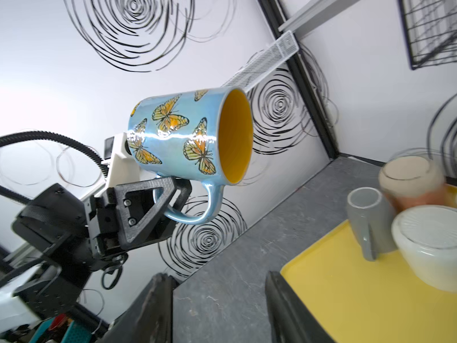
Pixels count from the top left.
Which side of the gripper, right or left, faces away from the round white mug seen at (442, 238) in the camera image? left
If you push the round white mug sideways from its left side, as seen from the camera, does it move away from the gripper or toward the gripper? away from the gripper
